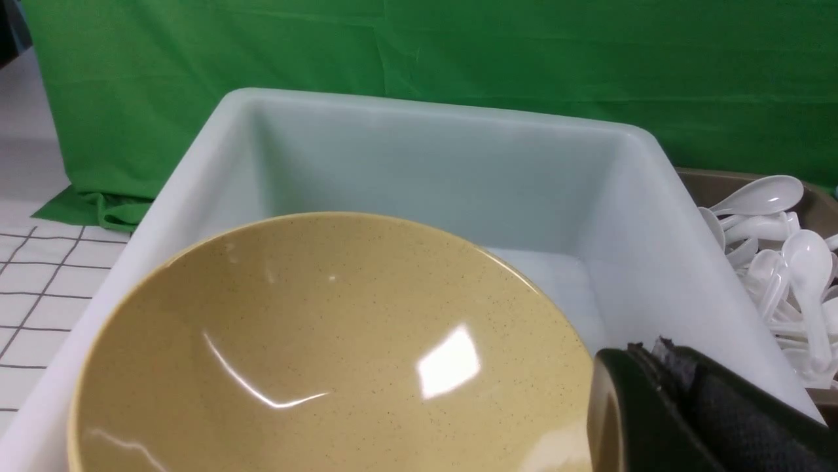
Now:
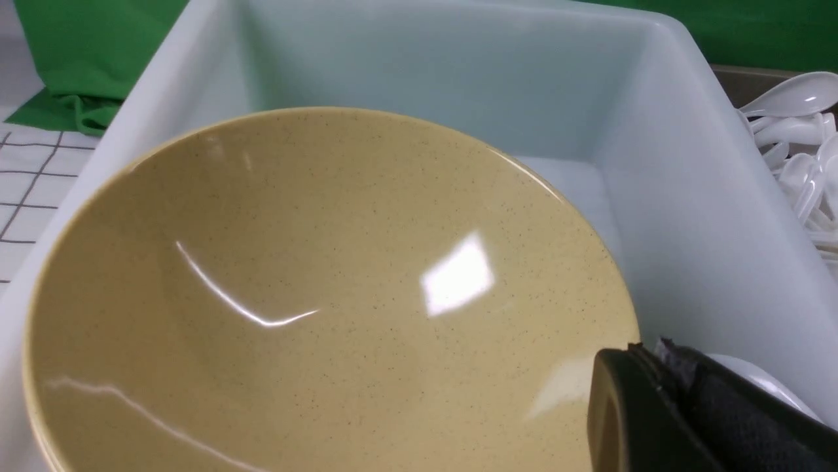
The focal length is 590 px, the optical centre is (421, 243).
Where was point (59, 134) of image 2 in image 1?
[81, 228]
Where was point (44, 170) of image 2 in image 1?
[66, 262]
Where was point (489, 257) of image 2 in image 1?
[477, 346]
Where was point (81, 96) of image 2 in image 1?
[104, 193]
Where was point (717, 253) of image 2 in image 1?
[689, 342]
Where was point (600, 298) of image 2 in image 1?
[575, 383]
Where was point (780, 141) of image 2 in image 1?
[749, 237]
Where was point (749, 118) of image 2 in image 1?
[719, 216]
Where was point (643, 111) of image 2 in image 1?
[620, 210]
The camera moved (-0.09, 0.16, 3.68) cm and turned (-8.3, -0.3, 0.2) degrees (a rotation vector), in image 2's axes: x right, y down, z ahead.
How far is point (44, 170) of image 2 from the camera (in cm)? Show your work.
Match in image 1: (66, 262)
Lens distortion: small
Without the rotation = (66, 262) rotated by (8.3, 0.3, -0.2) degrees = (68, 178)
Disparity in x = 68 - 44 = 24 px
Pixels from centre = 68 - 421 = -353 px
Depth = (focal length × move right - pixels from centre × move ahead) / disparity = (590 × (-0.09) - (-353) × 3.68) / 24 = (-53.1 - (-1299.04)) / 24 = 1245.94 / 24 = 51.9 cm
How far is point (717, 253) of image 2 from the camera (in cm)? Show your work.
Match in image 1: (689, 342)
Lens distortion: small
Without the rotation = (689, 342) rotated by (8.3, 0.3, -0.2) degrees = (689, 255)
Disparity in x = 689 - 717 = -28 px
Pixels from centre = 689 - 421 = 268 px
Depth = (focal length × move right - pixels from centre × move ahead) / disparity = (590 × (-0.09) - 268 × 3.68) / (-28) = (-53.1 - 986.24) / (-28) = -1039.34 / (-28) = 37.1 cm
